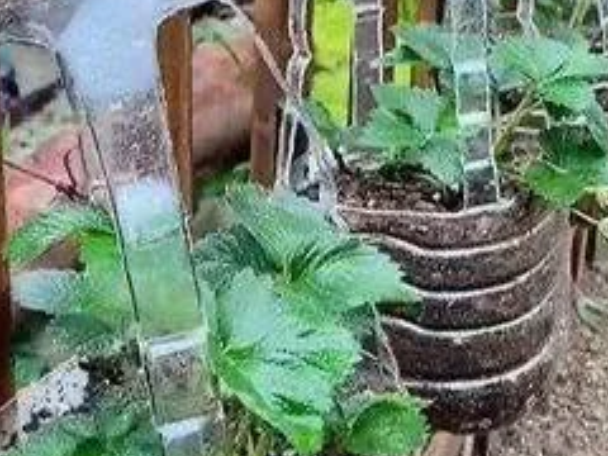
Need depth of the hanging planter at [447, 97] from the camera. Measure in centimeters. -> About 122.8 cm.
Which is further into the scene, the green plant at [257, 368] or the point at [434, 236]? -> That would be the point at [434, 236].
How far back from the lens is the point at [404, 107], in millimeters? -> That's 1196 mm.
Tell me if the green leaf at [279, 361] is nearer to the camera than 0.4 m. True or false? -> False
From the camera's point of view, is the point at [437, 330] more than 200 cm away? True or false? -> False
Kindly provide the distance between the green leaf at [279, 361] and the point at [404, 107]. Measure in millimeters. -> About 354 mm apart.
